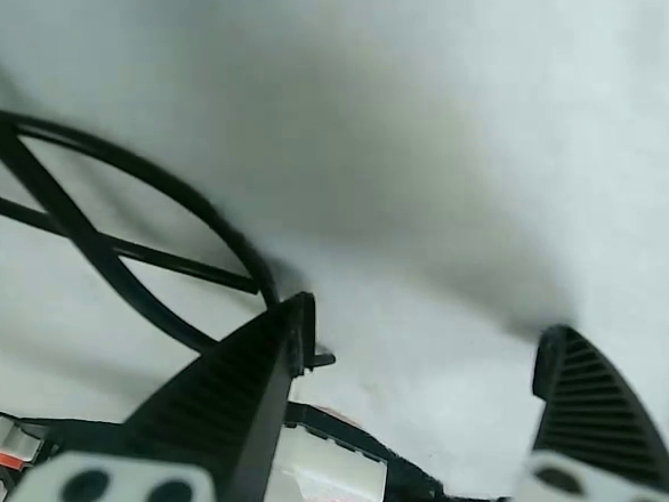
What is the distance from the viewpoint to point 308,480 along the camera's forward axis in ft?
0.64

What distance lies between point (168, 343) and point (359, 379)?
66 mm

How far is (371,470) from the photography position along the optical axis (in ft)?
0.68

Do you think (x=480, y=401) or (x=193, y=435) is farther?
(x=480, y=401)

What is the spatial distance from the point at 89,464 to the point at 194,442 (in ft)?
0.05

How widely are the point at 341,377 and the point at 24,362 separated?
0.466ft

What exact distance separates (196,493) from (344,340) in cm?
8.3

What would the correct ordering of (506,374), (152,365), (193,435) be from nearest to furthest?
(193,435) < (506,374) < (152,365)

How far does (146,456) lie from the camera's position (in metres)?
0.08

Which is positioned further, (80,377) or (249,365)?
(80,377)

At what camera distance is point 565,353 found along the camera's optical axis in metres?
0.11

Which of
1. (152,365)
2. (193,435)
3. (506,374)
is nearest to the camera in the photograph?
(193,435)

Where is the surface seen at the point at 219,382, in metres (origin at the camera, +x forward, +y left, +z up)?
(0.099, 0.022, -0.025)

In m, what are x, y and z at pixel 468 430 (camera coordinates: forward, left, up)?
(0.186, -0.048, -0.064)

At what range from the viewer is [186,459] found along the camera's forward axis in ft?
0.27

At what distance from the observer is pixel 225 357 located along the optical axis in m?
0.11

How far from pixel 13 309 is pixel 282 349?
12.0cm

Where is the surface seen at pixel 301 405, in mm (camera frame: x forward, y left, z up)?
(197, 12, -58)

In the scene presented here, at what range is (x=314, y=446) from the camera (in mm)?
195

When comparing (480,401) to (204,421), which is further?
(480,401)

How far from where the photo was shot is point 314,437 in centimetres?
19.6

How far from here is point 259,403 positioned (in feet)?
0.32

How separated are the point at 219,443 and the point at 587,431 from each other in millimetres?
61
